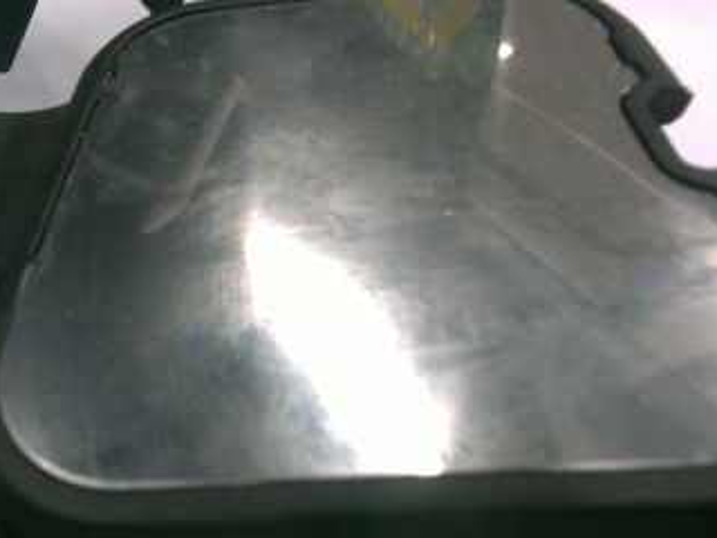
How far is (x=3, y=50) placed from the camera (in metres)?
0.08

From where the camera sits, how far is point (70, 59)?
211 mm

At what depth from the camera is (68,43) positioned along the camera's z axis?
21.8 centimetres

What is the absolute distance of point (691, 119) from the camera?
0.615ft
